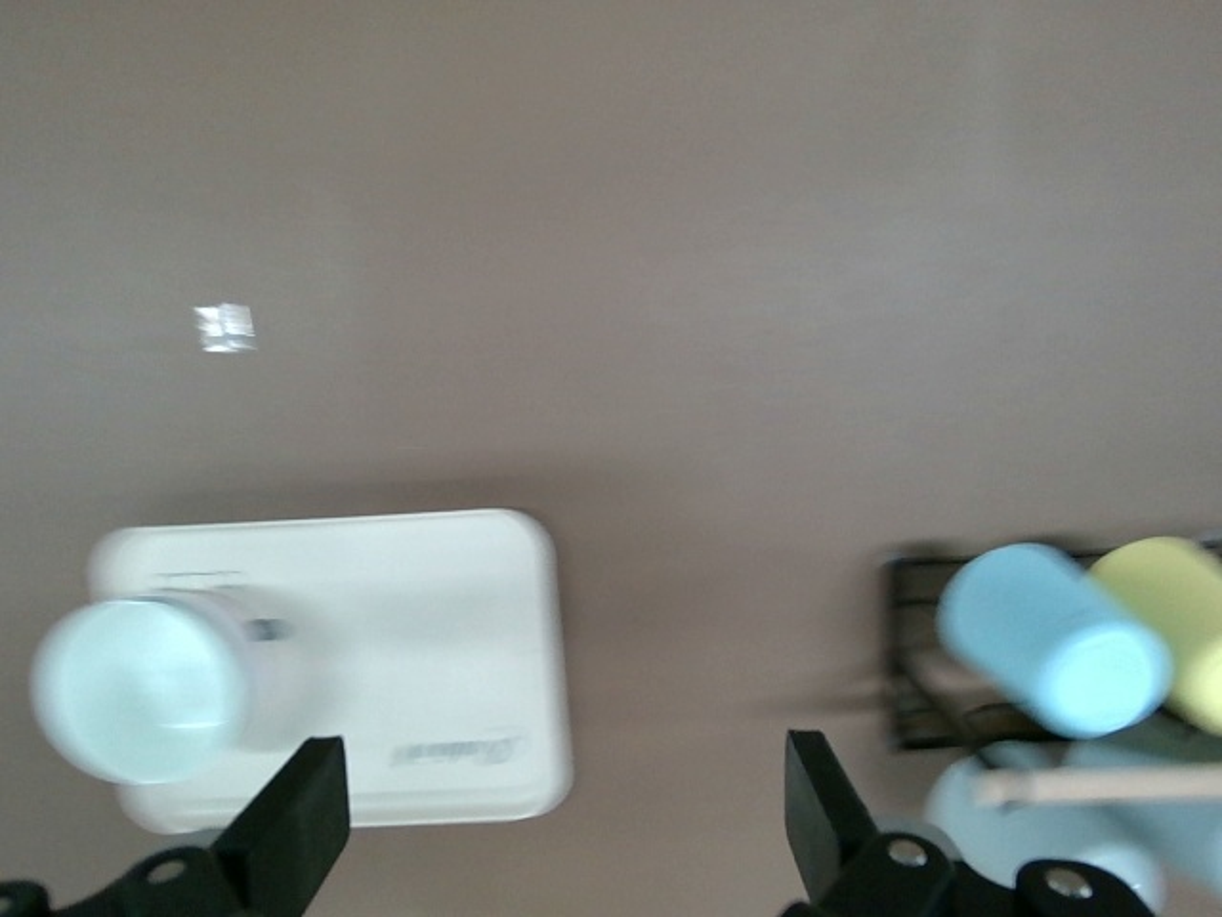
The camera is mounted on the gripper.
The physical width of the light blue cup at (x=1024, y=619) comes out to 7 cm.
